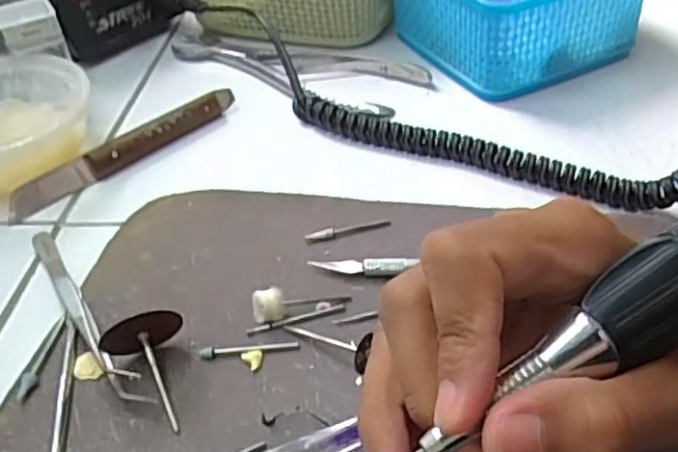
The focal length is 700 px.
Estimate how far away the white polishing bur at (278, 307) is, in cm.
31.2
